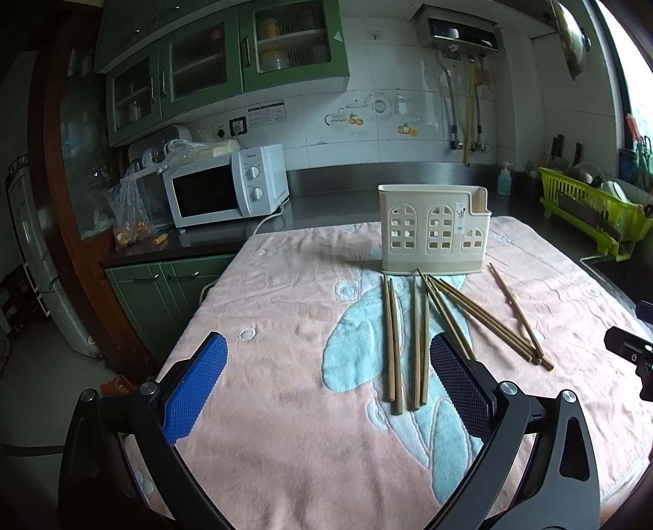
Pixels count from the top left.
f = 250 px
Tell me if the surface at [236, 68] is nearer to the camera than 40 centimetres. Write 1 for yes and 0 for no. 0
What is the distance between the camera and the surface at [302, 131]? 103.0 centimetres
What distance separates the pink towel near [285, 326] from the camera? 33.4 centimetres
